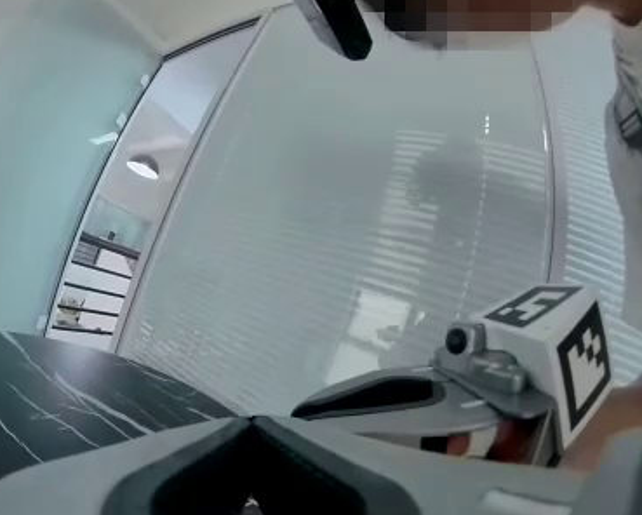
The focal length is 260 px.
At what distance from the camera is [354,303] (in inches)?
24.28

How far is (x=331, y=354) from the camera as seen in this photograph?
1.942ft

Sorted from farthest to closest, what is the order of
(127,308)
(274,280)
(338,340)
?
(127,308) → (274,280) → (338,340)

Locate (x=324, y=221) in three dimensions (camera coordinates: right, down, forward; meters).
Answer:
(0.010, -0.093, 0.700)

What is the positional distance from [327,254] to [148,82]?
1991 millimetres

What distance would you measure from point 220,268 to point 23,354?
0.56 metres

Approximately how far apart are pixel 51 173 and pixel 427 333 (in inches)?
79.55

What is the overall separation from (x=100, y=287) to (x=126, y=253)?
15.13 inches

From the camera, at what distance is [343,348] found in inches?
23.18

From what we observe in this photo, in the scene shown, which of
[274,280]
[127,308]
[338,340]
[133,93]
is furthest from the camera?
[133,93]

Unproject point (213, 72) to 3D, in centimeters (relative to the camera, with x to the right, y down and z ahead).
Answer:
(-66.4, -130.8, 154.8)

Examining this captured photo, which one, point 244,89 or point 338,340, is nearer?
point 338,340

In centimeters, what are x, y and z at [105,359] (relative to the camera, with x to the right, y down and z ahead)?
(-51.5, 24.1, 46.5)

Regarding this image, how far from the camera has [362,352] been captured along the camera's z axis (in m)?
0.58

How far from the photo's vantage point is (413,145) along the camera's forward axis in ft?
2.29

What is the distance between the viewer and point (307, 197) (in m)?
0.74

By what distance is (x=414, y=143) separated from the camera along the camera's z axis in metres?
0.70

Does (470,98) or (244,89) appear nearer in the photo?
(470,98)

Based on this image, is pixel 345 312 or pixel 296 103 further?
pixel 296 103

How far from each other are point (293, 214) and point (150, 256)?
22.20 inches

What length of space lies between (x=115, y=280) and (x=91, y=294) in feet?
0.83

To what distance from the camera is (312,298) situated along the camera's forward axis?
2.115 ft

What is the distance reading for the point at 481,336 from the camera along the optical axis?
0.17m
